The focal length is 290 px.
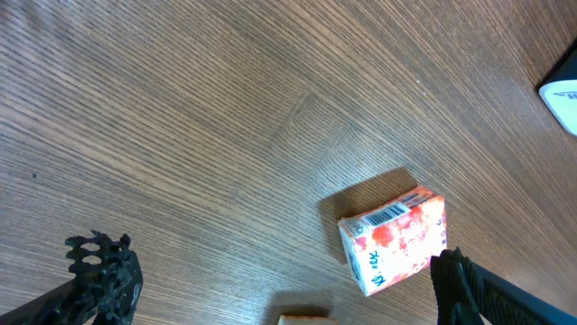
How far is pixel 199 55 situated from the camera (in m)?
0.149

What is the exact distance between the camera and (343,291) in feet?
0.798

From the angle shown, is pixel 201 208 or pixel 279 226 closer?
pixel 201 208

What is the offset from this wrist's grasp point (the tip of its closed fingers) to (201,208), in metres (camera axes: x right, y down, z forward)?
(-0.053, -0.006, 0.084)

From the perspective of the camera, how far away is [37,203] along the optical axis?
151mm

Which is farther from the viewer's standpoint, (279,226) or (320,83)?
(279,226)

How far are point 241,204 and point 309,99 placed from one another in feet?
0.255

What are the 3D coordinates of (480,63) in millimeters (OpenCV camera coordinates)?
(133, -69, 201)

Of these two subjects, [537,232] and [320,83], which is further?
[537,232]

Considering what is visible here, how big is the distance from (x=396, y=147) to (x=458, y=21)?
3.47 inches

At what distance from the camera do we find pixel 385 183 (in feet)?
0.705

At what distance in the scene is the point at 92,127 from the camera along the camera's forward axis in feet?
0.479

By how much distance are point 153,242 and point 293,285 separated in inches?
4.26

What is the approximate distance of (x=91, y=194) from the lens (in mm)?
157

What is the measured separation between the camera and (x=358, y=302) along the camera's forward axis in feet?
0.836

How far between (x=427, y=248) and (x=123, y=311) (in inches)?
7.50

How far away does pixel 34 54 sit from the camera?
12.9 cm

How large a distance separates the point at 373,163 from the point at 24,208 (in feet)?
0.673

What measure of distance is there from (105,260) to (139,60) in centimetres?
10.0

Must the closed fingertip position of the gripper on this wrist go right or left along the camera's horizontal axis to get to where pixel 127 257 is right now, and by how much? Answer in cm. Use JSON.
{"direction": "left", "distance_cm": 4.8}

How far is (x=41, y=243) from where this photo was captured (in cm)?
15.9

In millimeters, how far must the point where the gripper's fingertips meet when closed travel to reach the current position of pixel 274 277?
132

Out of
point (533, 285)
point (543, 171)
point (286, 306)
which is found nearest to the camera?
point (286, 306)

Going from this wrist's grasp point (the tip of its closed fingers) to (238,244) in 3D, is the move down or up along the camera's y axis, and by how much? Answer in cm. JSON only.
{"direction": "down", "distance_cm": 2.1}

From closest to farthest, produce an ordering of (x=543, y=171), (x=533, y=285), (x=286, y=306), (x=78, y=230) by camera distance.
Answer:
(x=78, y=230) → (x=286, y=306) → (x=543, y=171) → (x=533, y=285)

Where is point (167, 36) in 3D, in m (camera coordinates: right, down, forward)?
(-0.059, -0.062, 0.141)

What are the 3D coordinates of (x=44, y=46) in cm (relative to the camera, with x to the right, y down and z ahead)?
(-10.9, -5.2, 12.9)
